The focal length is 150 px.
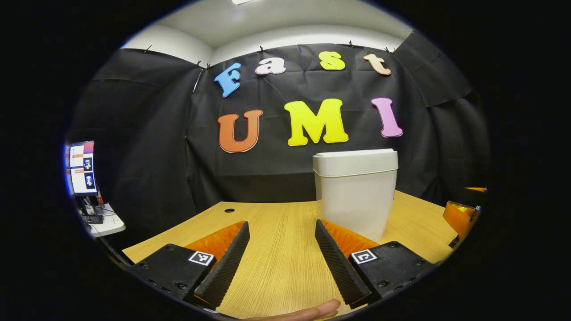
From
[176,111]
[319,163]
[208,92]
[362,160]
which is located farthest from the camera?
[208,92]

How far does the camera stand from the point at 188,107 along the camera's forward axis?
0.76 metres

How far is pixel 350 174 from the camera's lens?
0.23 m

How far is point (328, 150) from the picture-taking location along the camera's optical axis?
2.332 ft

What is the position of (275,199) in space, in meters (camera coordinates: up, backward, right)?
(-0.225, -0.761, -0.047)

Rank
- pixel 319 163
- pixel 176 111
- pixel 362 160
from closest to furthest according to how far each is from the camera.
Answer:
1. pixel 362 160
2. pixel 319 163
3. pixel 176 111

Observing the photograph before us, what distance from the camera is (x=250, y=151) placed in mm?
784

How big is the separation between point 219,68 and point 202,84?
20.1 centimetres

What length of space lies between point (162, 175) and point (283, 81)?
97.1 centimetres

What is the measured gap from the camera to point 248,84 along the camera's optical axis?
791mm

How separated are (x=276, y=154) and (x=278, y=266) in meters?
0.61

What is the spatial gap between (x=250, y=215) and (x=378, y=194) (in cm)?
48.6

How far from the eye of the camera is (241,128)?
79.3 centimetres

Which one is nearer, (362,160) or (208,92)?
(362,160)

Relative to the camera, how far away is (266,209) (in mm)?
604

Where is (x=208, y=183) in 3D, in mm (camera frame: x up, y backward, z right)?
(-146, -804, -481)

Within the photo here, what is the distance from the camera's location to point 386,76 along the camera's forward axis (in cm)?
60.3

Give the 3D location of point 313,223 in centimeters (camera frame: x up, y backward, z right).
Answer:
(-23.4, -44.2, 10.1)

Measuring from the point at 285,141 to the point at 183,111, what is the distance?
2.432 feet

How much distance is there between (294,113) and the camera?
745 millimetres

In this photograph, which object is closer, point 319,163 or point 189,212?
point 319,163

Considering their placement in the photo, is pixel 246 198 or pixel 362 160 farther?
pixel 246 198

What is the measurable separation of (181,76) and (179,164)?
2.378 feet
